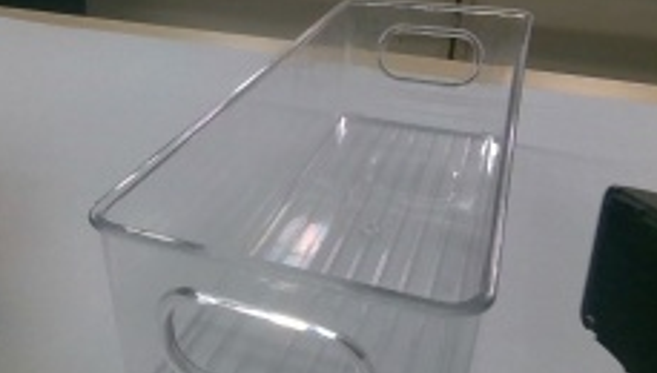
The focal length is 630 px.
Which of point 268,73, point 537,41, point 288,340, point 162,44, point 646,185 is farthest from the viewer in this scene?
point 537,41

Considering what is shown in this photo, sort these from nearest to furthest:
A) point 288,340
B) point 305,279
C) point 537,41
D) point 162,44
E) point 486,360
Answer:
1. point 305,279
2. point 288,340
3. point 486,360
4. point 162,44
5. point 537,41

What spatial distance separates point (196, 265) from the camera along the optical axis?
147mm

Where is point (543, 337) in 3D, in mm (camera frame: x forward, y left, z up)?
(236, -74, -53)

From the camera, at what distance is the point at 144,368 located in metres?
0.174

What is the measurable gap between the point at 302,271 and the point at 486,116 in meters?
0.254

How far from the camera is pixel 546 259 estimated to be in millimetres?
276

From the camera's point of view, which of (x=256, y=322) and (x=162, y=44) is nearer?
(x=256, y=322)

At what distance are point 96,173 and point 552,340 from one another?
0.742 ft

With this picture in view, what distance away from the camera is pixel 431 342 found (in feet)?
0.454

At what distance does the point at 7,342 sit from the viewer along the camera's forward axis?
0.211 meters

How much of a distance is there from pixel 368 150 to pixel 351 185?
3.9cm

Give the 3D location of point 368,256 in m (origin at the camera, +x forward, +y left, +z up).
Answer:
(0.270, -0.016, -0.029)

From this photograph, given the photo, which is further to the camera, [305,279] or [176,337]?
[176,337]

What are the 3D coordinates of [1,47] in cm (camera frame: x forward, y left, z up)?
(49.7, 28.1, 12.0)

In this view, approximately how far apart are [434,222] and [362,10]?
0.136 m

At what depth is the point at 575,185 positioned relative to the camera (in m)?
0.333

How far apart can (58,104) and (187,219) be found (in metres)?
0.241

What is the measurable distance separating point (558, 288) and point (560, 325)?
22 millimetres

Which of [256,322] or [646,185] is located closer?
[256,322]

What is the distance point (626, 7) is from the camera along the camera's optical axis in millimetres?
1446

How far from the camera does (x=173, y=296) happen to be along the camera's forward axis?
0.500 ft

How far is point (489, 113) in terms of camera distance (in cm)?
36.7
